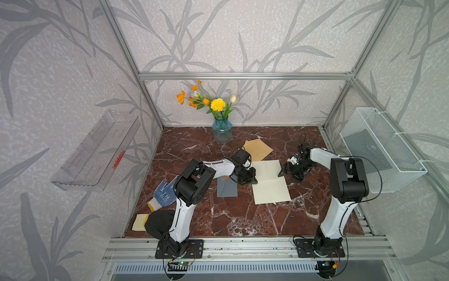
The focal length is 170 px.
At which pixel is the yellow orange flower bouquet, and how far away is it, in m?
(197, 98), 1.030 m
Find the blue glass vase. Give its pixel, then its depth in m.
(222, 128), 1.051 m
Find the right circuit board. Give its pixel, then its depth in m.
(326, 270), 0.702 m
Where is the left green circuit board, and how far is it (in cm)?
(187, 264), 70.9 cm
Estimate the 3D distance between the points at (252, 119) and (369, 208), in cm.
83.1
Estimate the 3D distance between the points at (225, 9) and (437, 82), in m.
0.836
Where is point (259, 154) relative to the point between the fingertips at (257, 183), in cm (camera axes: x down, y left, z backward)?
-14.6, -2.6, -12.9
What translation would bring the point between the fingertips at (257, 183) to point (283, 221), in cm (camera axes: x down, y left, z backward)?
15.2, -10.9, 11.6
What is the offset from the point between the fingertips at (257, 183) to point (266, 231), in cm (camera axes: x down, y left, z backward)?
18.9, -2.3, 14.5
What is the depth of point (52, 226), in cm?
53.9
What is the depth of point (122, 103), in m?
0.865
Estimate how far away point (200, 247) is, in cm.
74.8
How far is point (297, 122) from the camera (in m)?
1.269
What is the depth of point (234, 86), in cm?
104.3
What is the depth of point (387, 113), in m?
0.766
